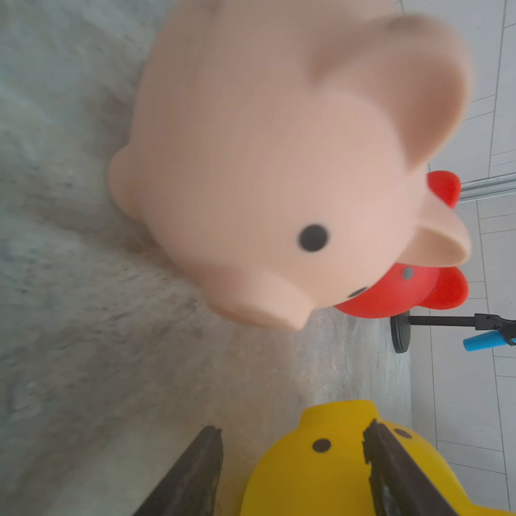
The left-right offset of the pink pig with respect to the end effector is 0.001 metres right.
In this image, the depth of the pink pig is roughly 0.065 metres.
